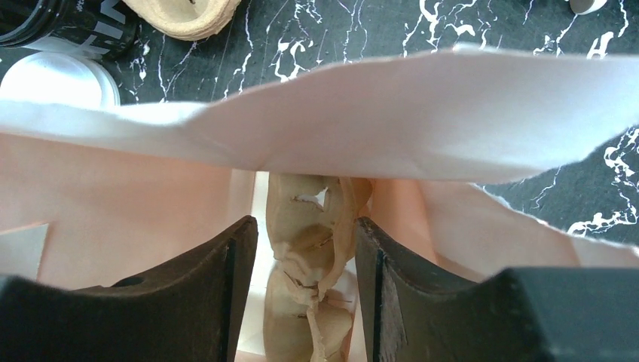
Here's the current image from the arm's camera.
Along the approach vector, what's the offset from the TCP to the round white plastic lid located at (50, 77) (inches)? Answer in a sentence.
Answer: Counting only the direction the gripper points, the round white plastic lid located at (50, 77) is ahead of the jaw tips by 6.6 inches.
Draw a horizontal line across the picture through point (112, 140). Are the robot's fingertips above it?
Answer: No.
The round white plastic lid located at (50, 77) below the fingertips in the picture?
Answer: No.
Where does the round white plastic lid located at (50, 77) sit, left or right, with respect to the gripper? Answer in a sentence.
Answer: Measured against the claw, the round white plastic lid located at (50, 77) lies left.
